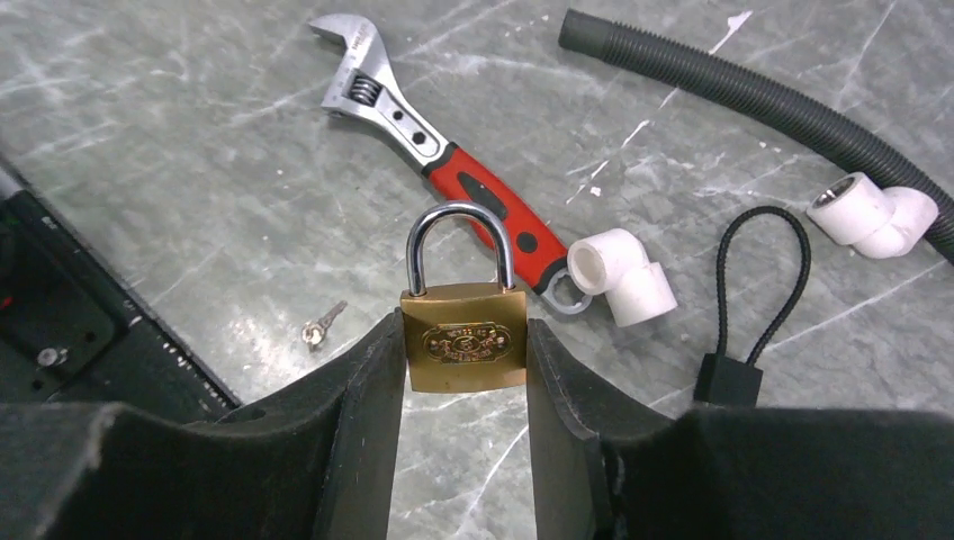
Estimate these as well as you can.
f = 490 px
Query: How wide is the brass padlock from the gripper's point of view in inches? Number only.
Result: 1.4
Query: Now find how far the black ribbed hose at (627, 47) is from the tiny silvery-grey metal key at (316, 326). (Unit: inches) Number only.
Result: 10.6
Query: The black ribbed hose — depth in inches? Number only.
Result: 12.5
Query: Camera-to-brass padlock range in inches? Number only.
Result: 5.5
